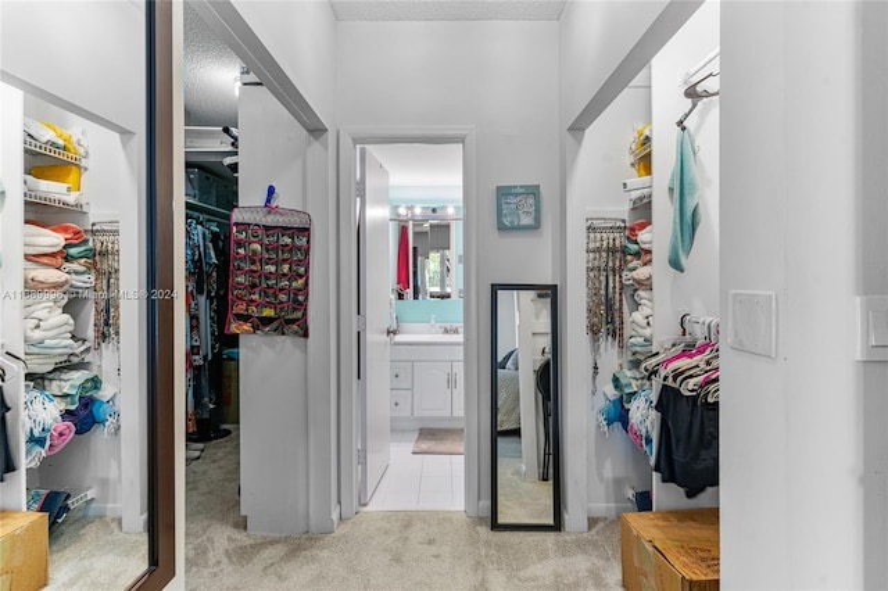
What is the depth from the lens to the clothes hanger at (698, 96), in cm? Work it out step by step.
Opposite edges: (718, 72), (678, 127)
Actual size across the view ≈ 27.9 cm
Size in the image = √((718 - 678)² + (127 - 72)²) = 68 px
Focal length ≈ 480 px
Distance = focal length × actual size / size in the image = 480 × 27.9 / 68 = 196.9 cm
